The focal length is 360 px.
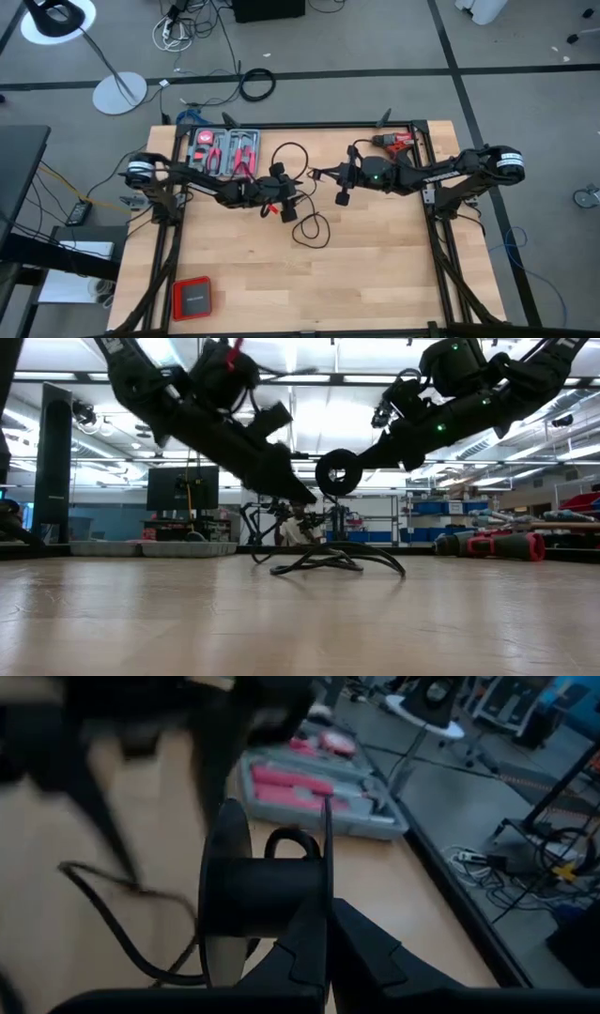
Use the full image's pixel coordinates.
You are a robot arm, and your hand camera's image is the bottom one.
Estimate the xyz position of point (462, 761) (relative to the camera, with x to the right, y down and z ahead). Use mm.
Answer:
(1628, -836, 3651)

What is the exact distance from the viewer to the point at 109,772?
350 millimetres

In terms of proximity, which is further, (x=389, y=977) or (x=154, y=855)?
(x=154, y=855)

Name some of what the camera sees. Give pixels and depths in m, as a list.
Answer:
- black spool [266,889]: 0.119 m

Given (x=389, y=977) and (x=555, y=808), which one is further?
(x=555, y=808)

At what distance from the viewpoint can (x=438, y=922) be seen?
0.360m

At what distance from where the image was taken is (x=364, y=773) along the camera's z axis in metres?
0.507

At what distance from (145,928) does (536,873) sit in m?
2.527

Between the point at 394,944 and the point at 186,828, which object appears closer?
the point at 394,944

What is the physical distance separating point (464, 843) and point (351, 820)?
2129mm

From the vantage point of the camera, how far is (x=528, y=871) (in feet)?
7.379

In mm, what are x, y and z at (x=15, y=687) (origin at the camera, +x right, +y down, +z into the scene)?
(-320, -177, 398)

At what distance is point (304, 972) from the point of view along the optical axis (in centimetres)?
6.3

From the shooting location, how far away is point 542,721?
4097mm

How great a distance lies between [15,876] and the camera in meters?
0.234

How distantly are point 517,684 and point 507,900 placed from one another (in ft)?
8.193

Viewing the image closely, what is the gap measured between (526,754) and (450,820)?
2315 mm

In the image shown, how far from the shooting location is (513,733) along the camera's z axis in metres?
3.517
